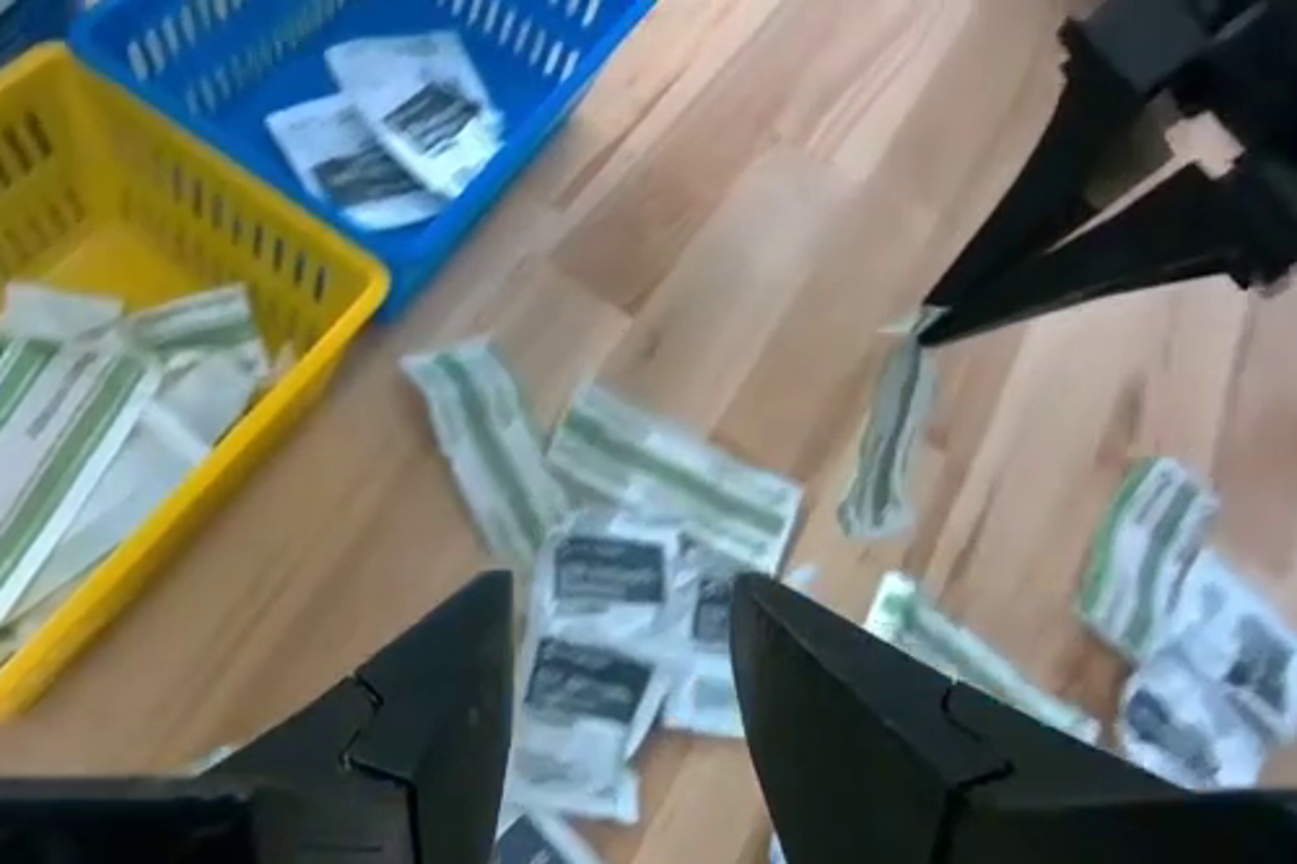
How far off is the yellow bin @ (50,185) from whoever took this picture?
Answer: Roughly 23.7 centimeters.
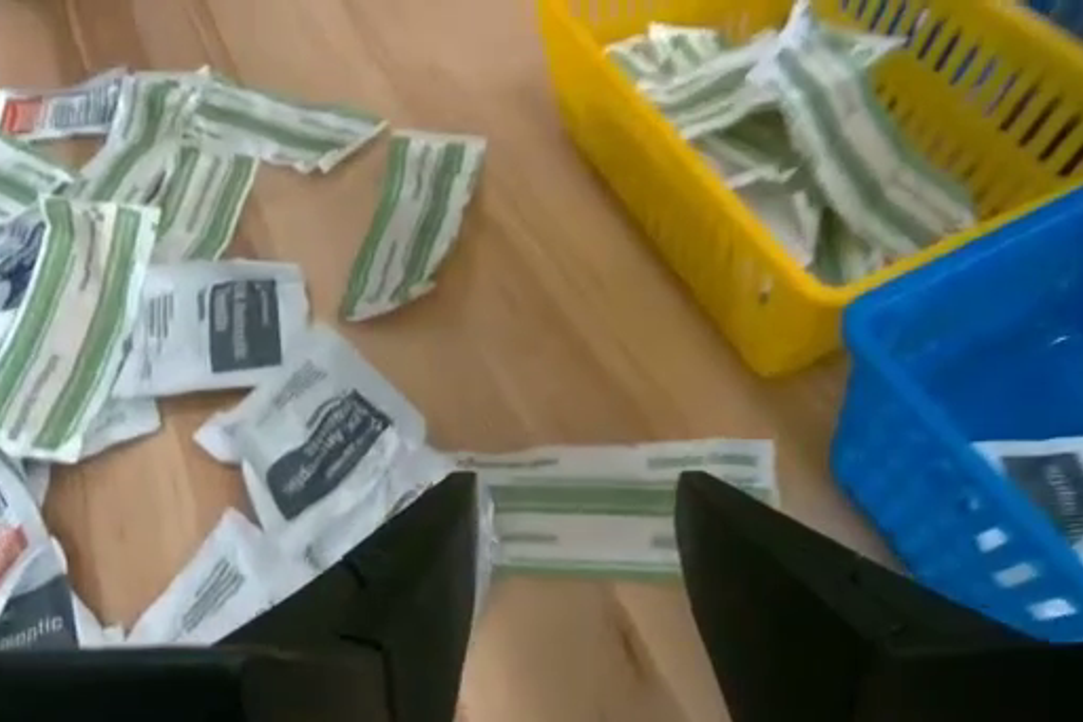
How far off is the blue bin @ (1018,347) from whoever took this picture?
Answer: Roughly 18.6 centimeters.
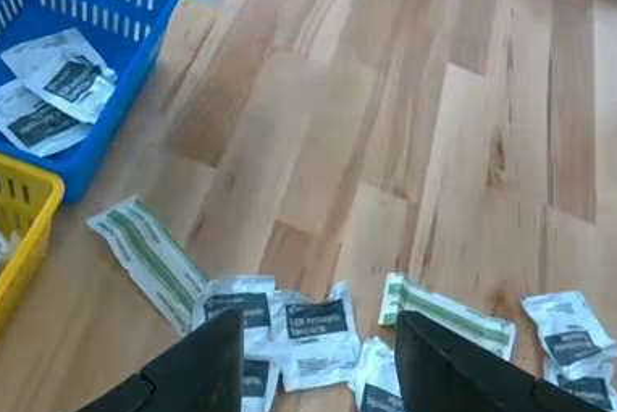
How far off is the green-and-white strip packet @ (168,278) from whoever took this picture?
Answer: Roughly 28.3 centimeters.
